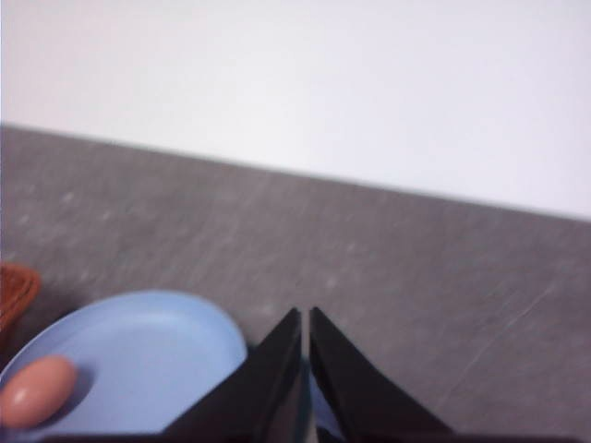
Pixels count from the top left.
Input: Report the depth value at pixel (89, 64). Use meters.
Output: 0.735 m
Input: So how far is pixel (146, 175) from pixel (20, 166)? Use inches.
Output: 8.1 in
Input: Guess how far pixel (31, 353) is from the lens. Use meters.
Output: 0.364 m
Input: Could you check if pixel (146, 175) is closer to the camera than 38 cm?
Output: no
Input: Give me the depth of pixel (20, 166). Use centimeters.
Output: 69.7 cm
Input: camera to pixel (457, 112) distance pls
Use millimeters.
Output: 657 mm
